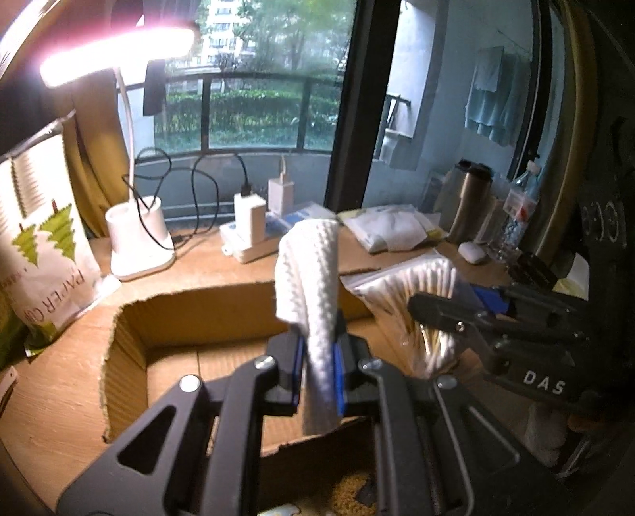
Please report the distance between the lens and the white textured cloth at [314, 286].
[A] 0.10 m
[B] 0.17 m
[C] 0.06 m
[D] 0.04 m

A

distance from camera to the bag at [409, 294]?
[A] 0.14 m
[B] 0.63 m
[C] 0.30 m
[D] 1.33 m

A

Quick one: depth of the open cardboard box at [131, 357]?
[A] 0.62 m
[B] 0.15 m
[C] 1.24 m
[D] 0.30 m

B

